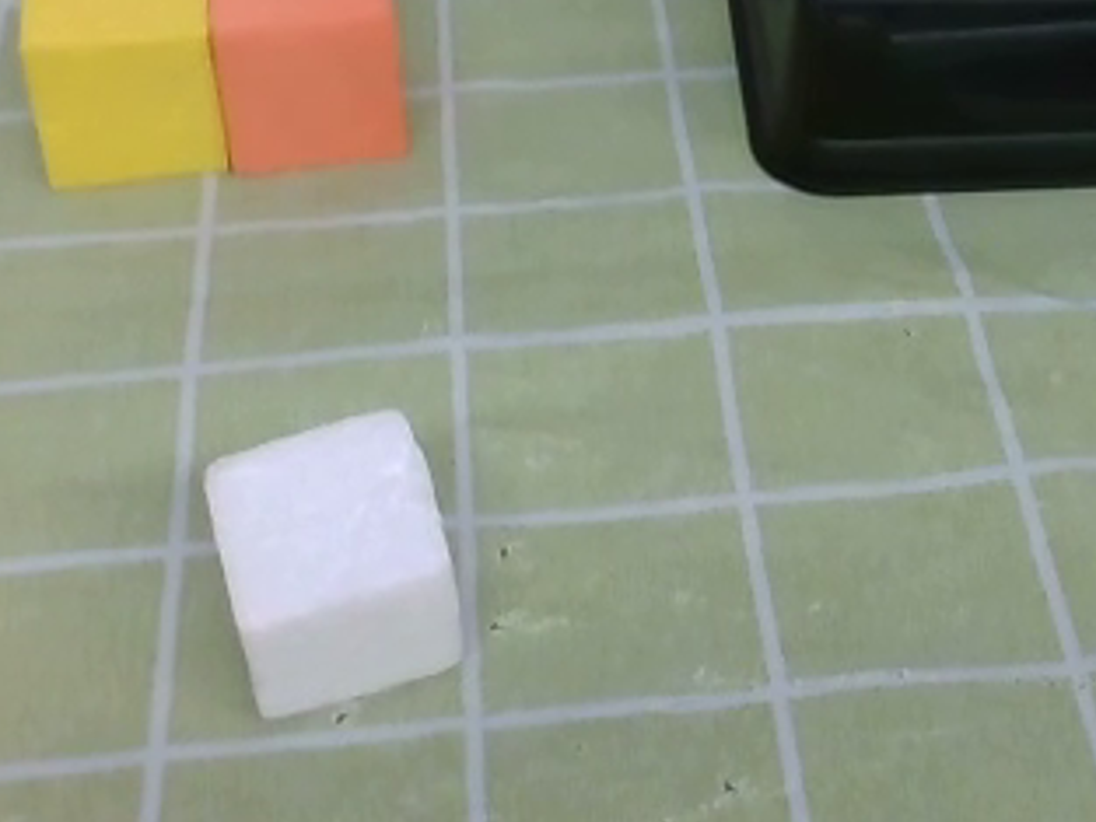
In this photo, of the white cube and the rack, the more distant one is the rack.
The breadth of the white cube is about 34 mm.
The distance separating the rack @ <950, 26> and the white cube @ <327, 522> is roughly 172 mm.
